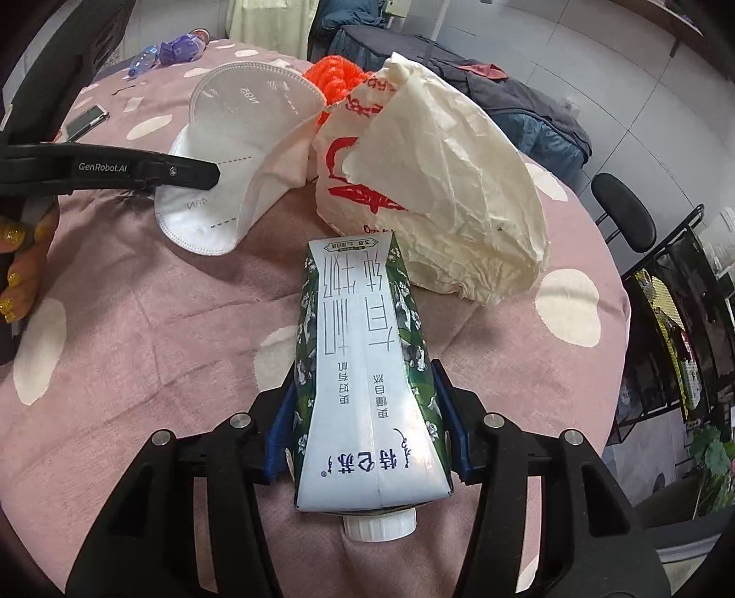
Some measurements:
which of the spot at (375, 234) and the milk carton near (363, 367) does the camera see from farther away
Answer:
the spot at (375, 234)
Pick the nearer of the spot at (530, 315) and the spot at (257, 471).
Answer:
the spot at (257, 471)
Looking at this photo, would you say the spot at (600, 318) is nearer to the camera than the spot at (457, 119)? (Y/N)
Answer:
N
